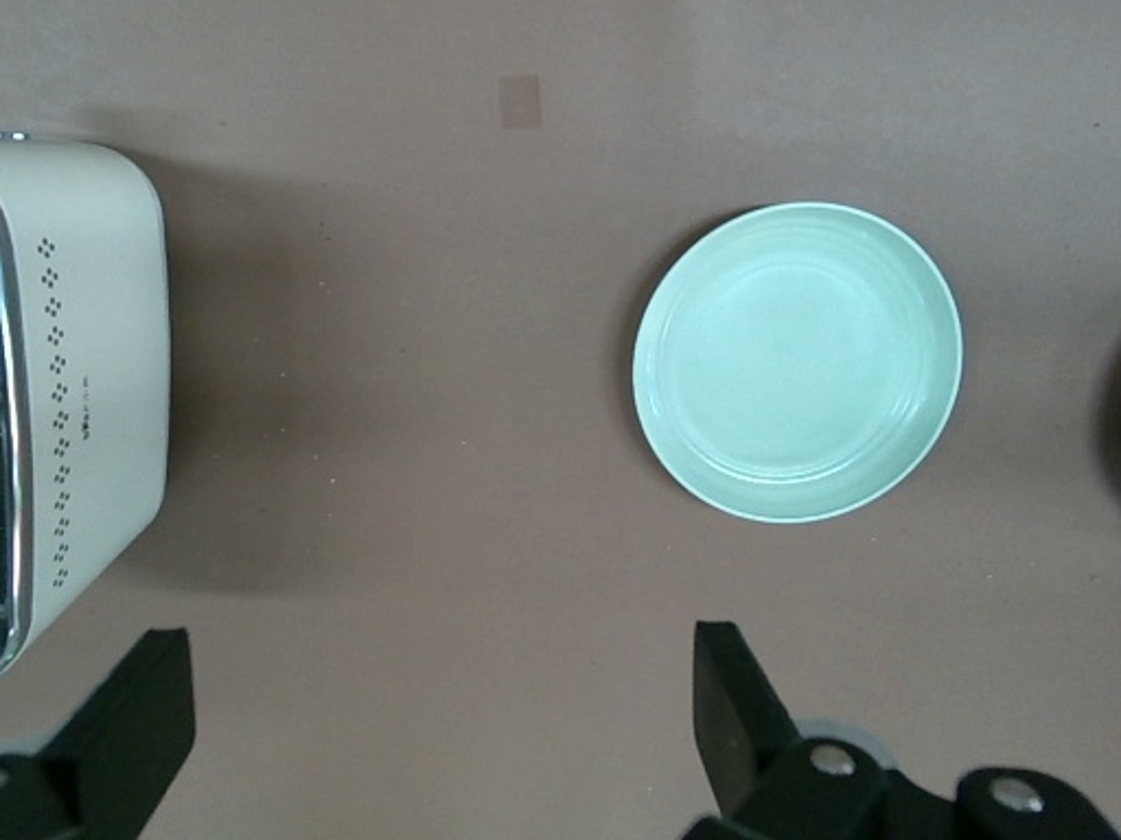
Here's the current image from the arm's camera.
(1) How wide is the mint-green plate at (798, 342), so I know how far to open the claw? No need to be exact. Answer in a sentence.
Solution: The width of the mint-green plate at (798, 342) is 20 centimeters.
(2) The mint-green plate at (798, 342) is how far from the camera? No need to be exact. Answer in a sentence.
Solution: From where the picture was taken, the mint-green plate at (798, 342) is about 52 centimeters away.
